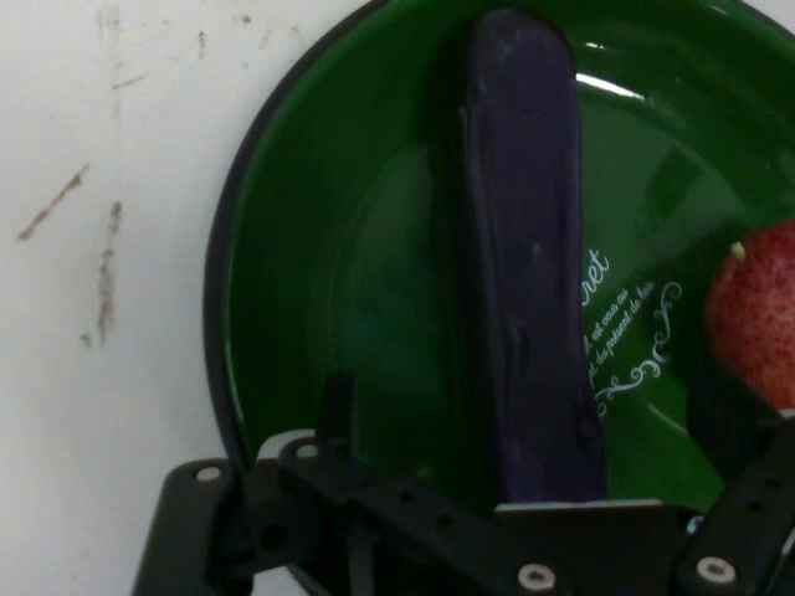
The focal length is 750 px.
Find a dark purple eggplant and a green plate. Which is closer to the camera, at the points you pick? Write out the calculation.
Dark purple eggplant: at (519, 247), depth ≈ 20.5 cm
Green plate: at (332, 257), depth ≈ 22.9 cm
Compare the depths: 20.5 < 22.9
Closer: dark purple eggplant
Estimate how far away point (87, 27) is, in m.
0.245
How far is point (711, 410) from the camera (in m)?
0.171
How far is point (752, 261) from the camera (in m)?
0.211
